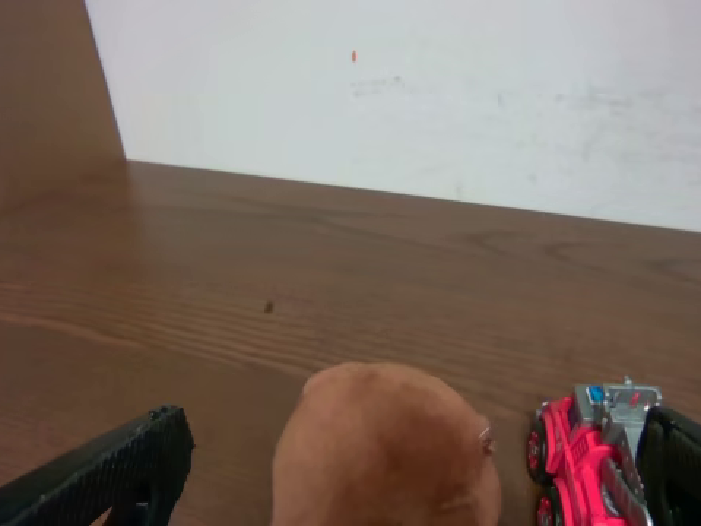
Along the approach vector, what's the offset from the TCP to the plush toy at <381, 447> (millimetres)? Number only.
74
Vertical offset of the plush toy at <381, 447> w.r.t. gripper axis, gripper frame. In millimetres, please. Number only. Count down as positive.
84
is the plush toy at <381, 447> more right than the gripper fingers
no
